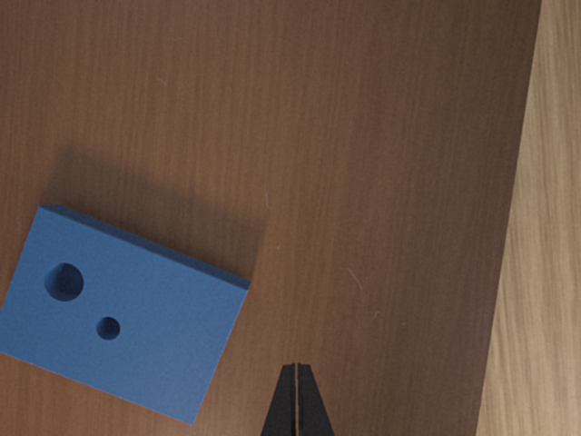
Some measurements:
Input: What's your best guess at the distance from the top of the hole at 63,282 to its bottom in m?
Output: 0.012
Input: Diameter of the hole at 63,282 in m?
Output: 0.018
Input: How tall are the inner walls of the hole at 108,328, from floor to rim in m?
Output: 0.010
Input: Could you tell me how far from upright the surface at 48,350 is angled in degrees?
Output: 90
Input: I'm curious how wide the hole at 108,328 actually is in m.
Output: 0.011
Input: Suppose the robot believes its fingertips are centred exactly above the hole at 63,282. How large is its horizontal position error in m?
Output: 0.106
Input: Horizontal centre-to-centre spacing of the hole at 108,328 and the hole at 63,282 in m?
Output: 0.029
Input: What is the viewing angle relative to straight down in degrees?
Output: 4
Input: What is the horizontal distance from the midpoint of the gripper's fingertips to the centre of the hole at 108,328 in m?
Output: 0.086
